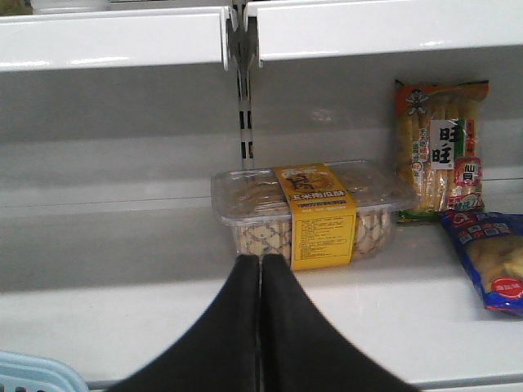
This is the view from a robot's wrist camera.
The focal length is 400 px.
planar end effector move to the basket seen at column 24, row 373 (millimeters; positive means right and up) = [-189, -190]
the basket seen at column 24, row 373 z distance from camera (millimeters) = 327
